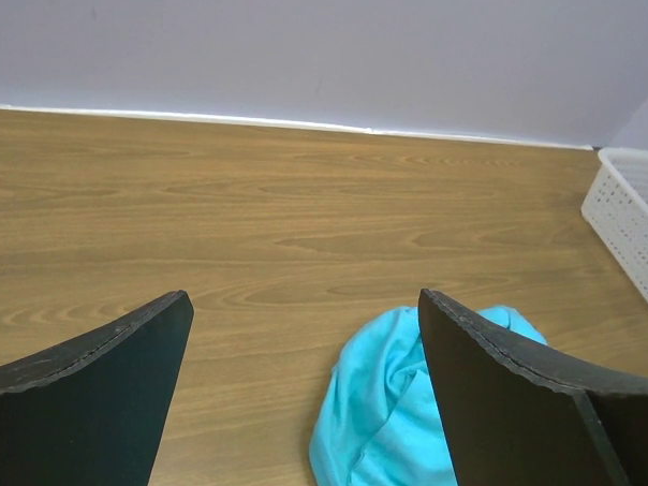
Query: Estimate, in the real 3D scene, the distance from the spot at (429, 138) to the spot at (83, 29).
(1) 302 mm (2) 548 mm
Result: (2) 548 mm
Query: Estimate, in the real 3D scene, the distance from the spot at (632, 68) to the spot at (196, 397).
(1) 916 mm (2) 558 mm
Result: (1) 916 mm
Query: Estimate, in the real 3D scene, the distance from the spot at (516, 277) to the spot at (57, 118).
(1) 658 mm (2) 449 mm
Result: (1) 658 mm
Query: Is it the case that the spot at (516, 277) is closer to the camera than the spot at (632, 68)?
(1) Yes (2) No
Result: (1) Yes
